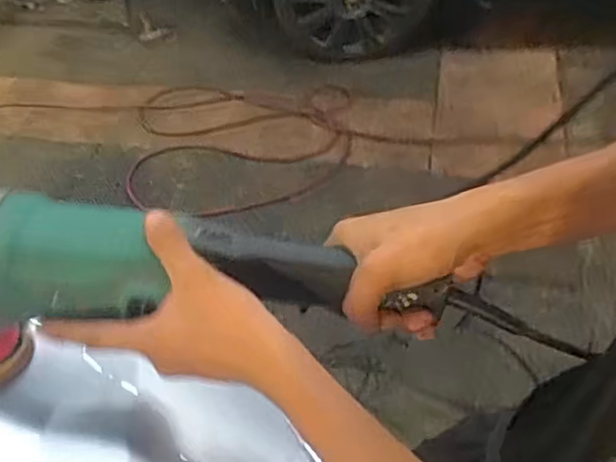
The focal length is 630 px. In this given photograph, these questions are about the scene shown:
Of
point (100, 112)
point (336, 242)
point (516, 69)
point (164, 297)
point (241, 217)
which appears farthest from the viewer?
point (100, 112)

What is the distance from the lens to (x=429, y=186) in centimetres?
210.6

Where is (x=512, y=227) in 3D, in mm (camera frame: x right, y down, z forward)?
(128, -1, 452)

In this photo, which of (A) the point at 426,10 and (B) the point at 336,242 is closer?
(B) the point at 336,242

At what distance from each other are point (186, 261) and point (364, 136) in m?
1.837

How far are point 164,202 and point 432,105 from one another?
939 mm

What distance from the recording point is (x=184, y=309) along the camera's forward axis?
0.409 metres

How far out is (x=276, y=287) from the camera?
0.454 metres

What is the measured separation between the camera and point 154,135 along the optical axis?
225.8 cm

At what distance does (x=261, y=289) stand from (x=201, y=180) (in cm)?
161.1

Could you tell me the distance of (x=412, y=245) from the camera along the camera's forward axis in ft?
1.437

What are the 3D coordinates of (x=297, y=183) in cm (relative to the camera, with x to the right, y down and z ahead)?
(-4.8, -14.9, 207.3)

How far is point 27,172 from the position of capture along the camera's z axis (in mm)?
2364

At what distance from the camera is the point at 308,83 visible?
8.401 feet

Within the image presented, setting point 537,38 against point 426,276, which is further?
point 537,38

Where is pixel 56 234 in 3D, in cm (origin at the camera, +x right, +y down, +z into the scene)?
(-17.9, 0.2, 42.4)

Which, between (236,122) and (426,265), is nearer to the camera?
(426,265)

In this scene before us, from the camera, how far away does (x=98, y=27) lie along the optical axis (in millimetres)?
2683

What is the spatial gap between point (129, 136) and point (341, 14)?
0.872m

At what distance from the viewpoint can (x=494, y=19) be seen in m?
2.343

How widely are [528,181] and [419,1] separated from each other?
2065mm

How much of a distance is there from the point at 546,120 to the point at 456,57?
338mm

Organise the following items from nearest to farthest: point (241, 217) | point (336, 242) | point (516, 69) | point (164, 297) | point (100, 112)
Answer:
point (164, 297), point (336, 242), point (241, 217), point (516, 69), point (100, 112)
